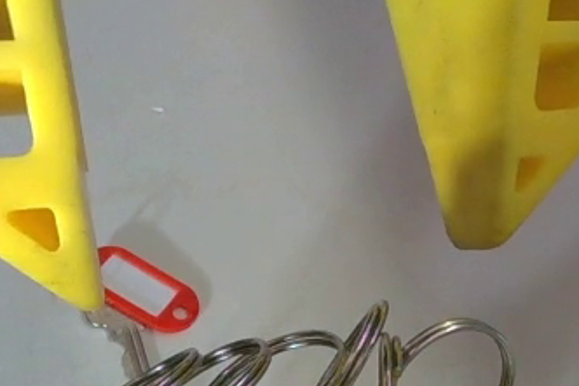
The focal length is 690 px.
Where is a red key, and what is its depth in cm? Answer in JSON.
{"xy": [147, 287], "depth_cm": 26.0}
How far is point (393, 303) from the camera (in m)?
0.287
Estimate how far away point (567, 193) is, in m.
0.353
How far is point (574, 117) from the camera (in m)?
0.108
